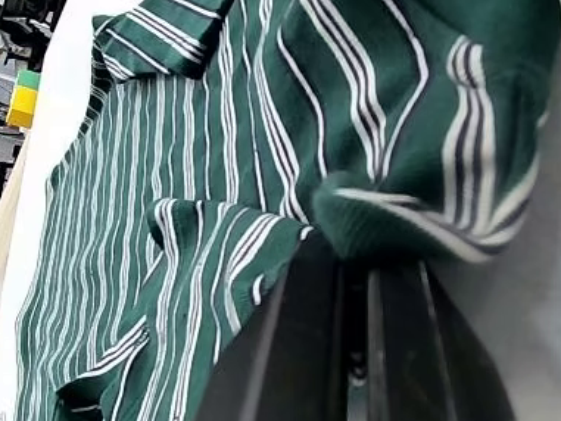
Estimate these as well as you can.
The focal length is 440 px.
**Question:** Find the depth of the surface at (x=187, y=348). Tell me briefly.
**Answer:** The depth of the surface at (x=187, y=348) is 6.0 in.

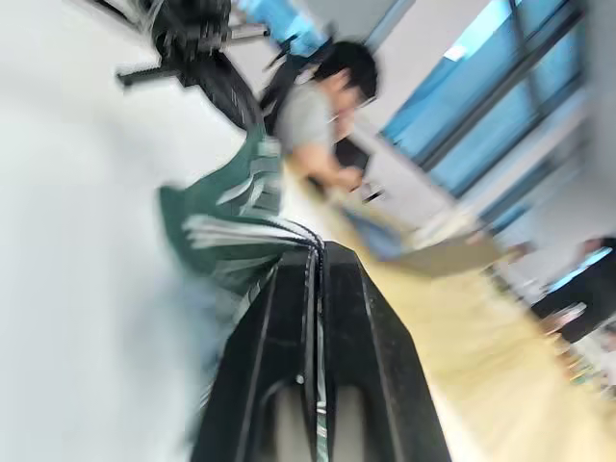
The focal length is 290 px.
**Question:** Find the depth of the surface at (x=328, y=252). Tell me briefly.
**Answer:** The depth of the surface at (x=328, y=252) is 3.2 in.

